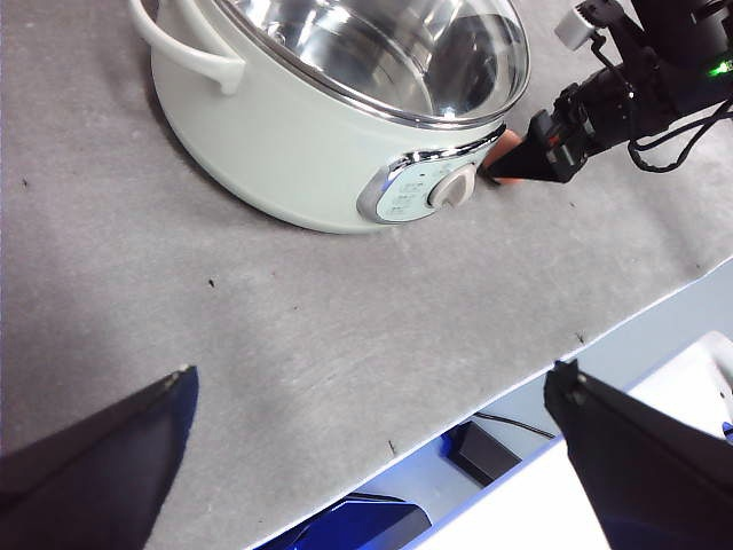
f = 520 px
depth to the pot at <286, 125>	29 cm
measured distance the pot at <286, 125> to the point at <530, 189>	32 cm
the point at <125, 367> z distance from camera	29 cm
